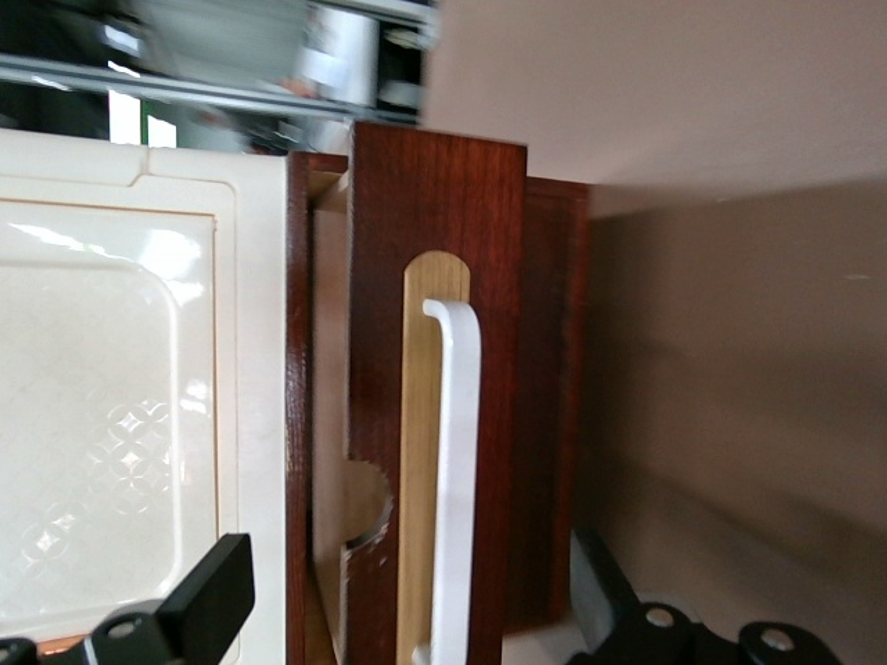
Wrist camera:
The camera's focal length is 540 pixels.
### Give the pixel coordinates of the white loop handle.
(456, 473)

